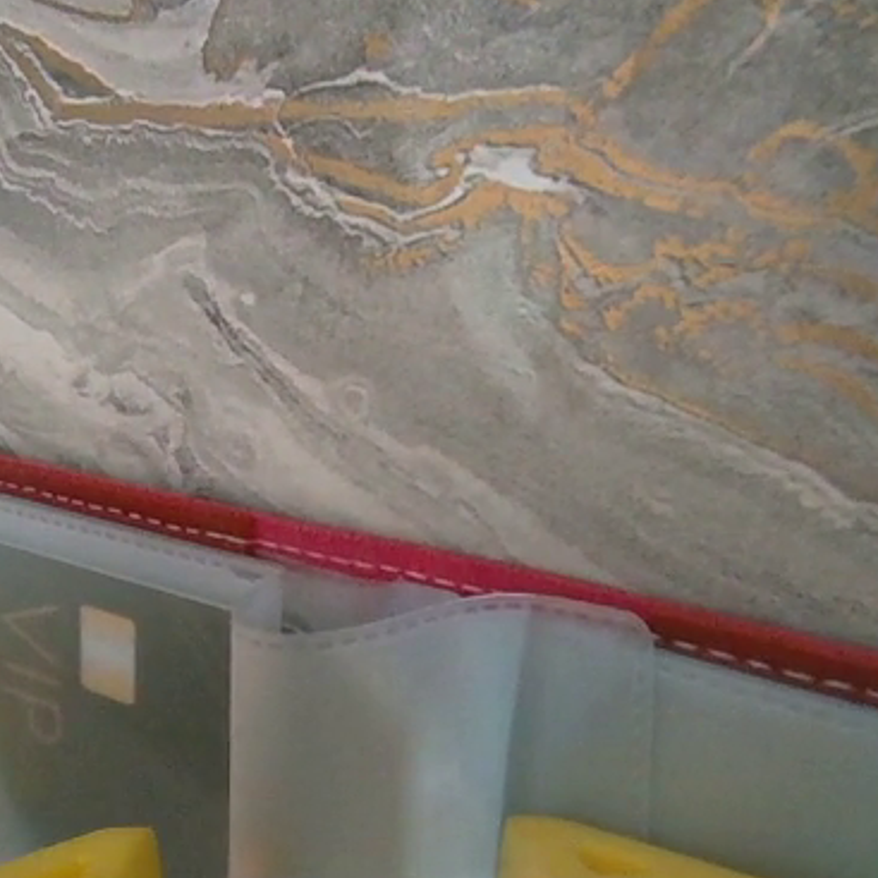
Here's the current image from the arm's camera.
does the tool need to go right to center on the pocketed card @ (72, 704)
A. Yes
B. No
B
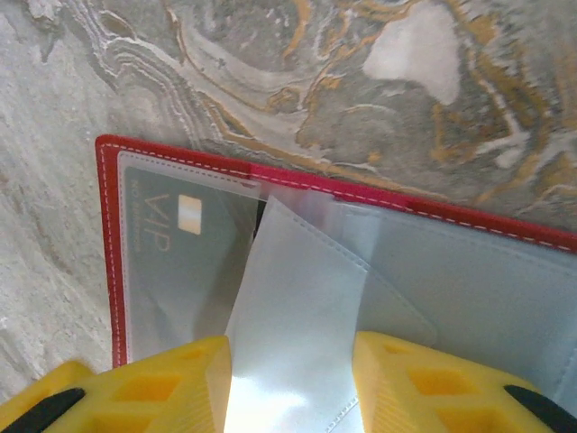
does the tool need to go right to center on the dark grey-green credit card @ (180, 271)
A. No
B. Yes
A
